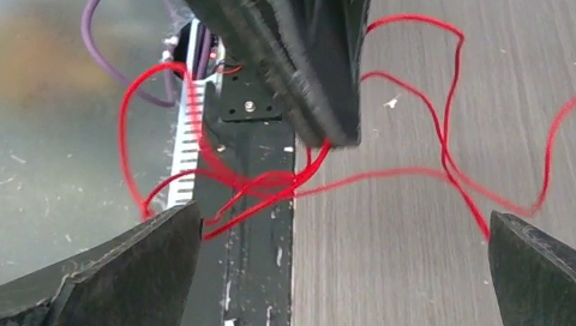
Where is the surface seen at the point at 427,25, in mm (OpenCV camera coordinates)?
(151, -148, 546)

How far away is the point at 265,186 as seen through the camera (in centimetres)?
51.9

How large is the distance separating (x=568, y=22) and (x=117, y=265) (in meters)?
0.542

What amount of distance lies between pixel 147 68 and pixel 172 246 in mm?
510

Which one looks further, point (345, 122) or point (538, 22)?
point (538, 22)

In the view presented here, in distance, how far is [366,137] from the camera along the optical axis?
514 millimetres

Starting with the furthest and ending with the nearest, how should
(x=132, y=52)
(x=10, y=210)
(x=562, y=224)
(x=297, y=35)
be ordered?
1. (x=132, y=52)
2. (x=10, y=210)
3. (x=562, y=224)
4. (x=297, y=35)

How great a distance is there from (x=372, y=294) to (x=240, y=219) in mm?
146

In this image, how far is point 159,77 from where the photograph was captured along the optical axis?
1.978ft

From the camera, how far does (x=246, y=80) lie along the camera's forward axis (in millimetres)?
565

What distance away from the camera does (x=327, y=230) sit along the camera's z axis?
48.7 cm

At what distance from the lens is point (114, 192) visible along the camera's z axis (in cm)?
55.7

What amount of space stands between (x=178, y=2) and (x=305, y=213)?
0.315 metres

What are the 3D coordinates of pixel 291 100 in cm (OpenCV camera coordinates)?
(0.1, -2.0, 16.2)

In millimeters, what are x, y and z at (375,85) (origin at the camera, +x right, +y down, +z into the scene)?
(91, -80, 534)

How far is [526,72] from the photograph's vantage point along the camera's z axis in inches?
19.54

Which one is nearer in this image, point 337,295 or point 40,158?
point 337,295

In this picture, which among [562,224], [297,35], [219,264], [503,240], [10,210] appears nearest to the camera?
[503,240]

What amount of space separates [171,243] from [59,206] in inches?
18.93

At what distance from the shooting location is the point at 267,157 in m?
0.531

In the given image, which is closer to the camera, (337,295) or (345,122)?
(345,122)

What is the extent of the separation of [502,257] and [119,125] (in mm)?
521

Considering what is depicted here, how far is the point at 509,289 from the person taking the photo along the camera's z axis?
0.125 m
